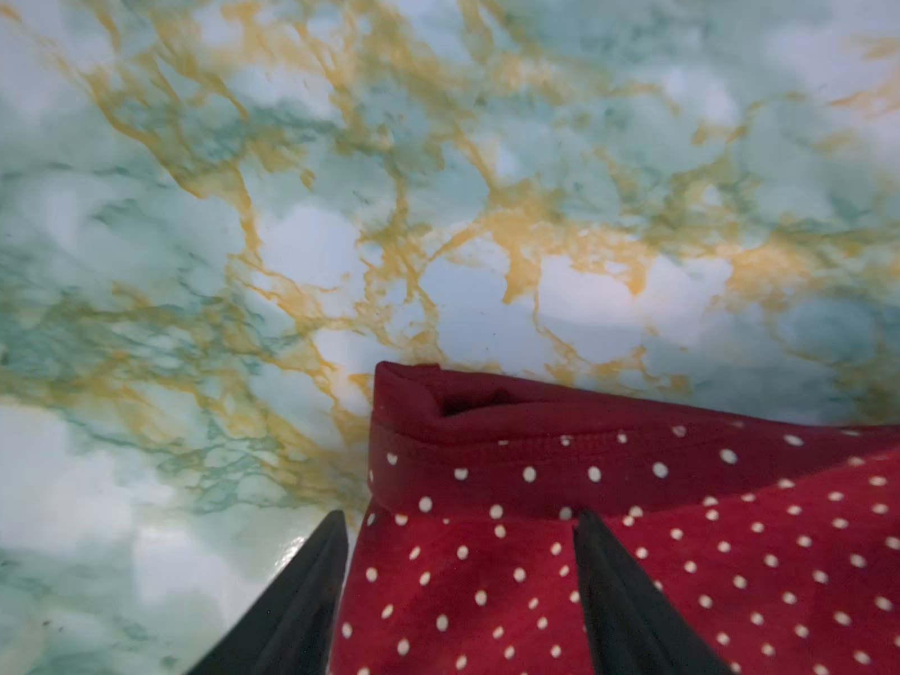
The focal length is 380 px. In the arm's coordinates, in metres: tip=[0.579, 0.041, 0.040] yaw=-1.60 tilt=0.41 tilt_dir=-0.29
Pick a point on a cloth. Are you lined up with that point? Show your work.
Cloth: at (801, 535)
Spot straight below the gripper: (449, 512)
Gap right in the picture ≈ 0.119 m
Gap up in the picture ≈ -0.021 m
Picture right, in the arm's axes = (cos(yaw), sin(yaw)) = (cos(-1.60), sin(-1.60)) = (-0.029, -1.000)
Picture up, in the arm's axes = (-sin(yaw), cos(yaw)) = (1.000, -0.029)
Move = gap right × picture right + gap up × picture up = 0.119 × (-0.029, -1.000) + (-0.021) × (1.000, -0.029) = (-0.024, -0.118) m
Goal = tip + move = (0.579, 0.041) + (-0.024, -0.118) = (0.555, -0.077) m
Length of the move = √((-0.024)² + (-0.118)²) = 0.120 m
Lined up (within 0.02 m)? 0.120 ≥ 0.02, so no
